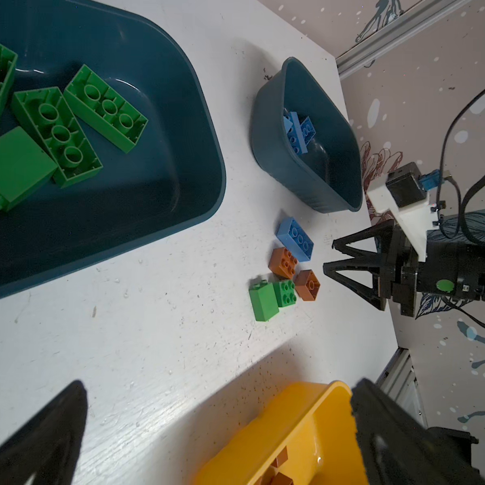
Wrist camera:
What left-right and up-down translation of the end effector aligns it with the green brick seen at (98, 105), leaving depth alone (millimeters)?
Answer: Left: 101 mm / up: 77 mm
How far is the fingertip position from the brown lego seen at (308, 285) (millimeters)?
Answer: Around 337 mm
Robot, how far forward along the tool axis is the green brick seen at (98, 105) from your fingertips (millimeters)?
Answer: Around 196 mm
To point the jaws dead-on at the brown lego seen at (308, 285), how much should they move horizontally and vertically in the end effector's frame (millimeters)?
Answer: Right: 135 mm / down: 154 mm
